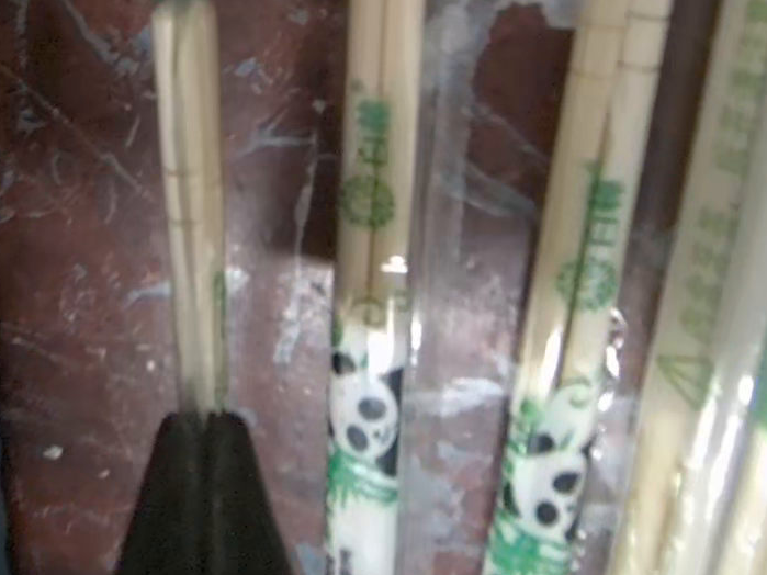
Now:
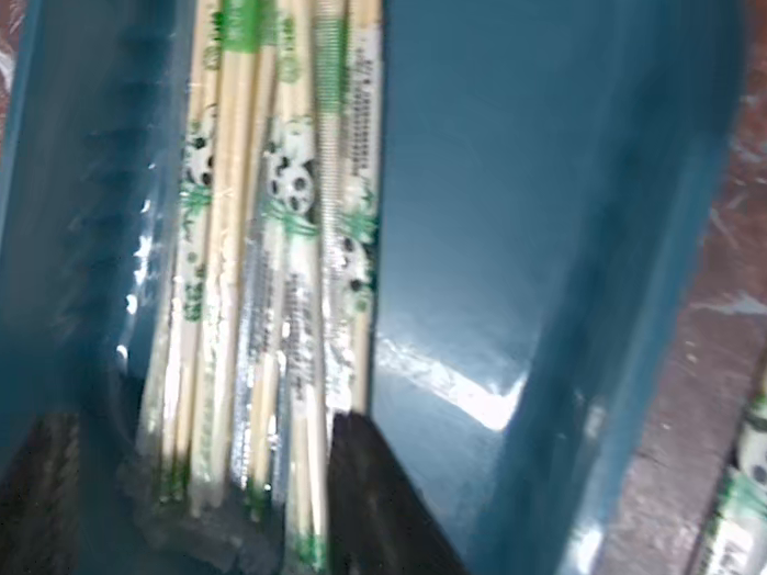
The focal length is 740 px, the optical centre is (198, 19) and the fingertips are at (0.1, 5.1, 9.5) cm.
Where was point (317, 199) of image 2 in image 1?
out of view
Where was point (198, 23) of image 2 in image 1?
out of view
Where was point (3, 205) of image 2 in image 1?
out of view
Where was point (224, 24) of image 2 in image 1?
out of view
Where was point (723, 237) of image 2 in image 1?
[133, 189]
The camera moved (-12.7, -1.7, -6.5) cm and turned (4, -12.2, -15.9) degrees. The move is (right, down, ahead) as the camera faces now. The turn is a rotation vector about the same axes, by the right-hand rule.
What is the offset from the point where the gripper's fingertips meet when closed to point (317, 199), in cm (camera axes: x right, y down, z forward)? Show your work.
Same point in image 1: out of view, so can't triangulate
Estimated depth ≈ 22.9 cm
Right of the camera ≈ 3.7 cm
Down from the camera ≈ 5.2 cm
Offset = (right, down, depth) - fingertips = (3.7, 5.2, 22.9) - (0.1, 5.1, 9.5) = (3.6, 0.1, 13.4) cm
Is that point where the fingertips would close? no
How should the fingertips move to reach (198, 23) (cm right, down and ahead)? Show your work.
Same point in image 1: out of view, so can't triangulate
Estimated depth ≈ 24.8 cm
Right of the camera = (x - centre x) * depth / focal length = (198 - 198) * 24.8 / 740 = 0.0 cm
Down from the camera = (y - centre y) * depth / focal length = (23 - 19) * 24.8 / 740 = 0.1 cm
Offset = (right, down, depth) - fingertips = (0.0, 0.1, 24.8) - (0.1, 5.1, 9.5) = (-0.1, -5.0, 15.3) cm
Is that point where the fingertips would close? no
